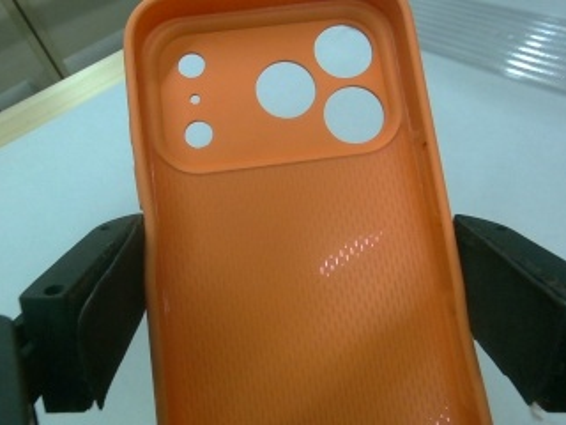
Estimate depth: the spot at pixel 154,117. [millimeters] 93 mm
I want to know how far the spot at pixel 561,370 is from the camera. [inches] 2.4 in
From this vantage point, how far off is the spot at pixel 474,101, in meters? 0.273 m
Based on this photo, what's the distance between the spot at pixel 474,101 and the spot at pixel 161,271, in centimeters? 26.1 cm
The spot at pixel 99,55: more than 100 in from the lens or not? Nope
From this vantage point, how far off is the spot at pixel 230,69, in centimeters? 9.7 cm
